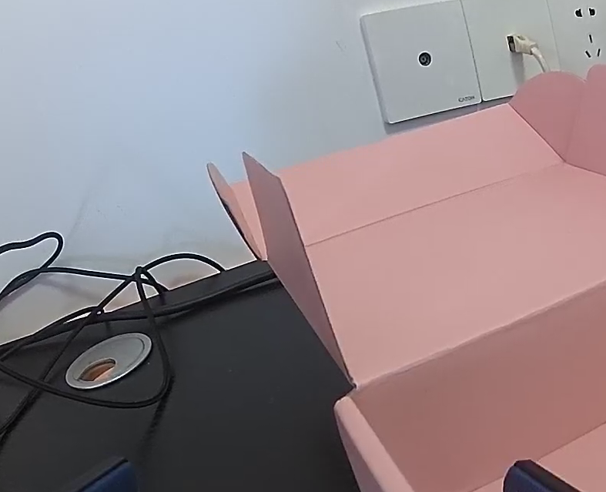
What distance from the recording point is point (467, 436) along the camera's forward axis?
167mm

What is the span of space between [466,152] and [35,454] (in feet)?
0.901

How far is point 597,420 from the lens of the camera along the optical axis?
182 mm

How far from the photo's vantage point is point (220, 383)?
287mm

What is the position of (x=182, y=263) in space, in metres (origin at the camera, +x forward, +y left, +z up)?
(0.437, 0.092, -0.012)

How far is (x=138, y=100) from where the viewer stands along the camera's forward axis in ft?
1.330

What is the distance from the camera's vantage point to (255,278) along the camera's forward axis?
392 mm

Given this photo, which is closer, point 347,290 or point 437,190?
point 347,290

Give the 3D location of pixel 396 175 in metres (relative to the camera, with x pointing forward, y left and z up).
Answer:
(0.282, -0.046, 0.035)

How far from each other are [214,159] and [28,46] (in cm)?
17.0

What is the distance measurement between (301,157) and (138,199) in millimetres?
128

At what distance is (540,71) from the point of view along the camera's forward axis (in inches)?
17.94

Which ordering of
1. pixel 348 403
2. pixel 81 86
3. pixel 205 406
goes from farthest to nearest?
pixel 81 86, pixel 205 406, pixel 348 403

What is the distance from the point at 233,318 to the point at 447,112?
0.803 ft

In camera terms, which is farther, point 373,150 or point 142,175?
point 142,175

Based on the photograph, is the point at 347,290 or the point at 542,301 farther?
the point at 347,290

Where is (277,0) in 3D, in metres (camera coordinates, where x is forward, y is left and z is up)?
(0.406, 0.020, 0.186)

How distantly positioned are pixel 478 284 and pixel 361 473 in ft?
0.267

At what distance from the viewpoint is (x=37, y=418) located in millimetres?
298

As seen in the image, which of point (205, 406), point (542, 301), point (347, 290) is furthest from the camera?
point (205, 406)

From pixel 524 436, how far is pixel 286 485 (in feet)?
0.299

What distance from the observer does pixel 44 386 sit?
322mm

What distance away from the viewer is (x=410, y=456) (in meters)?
0.164
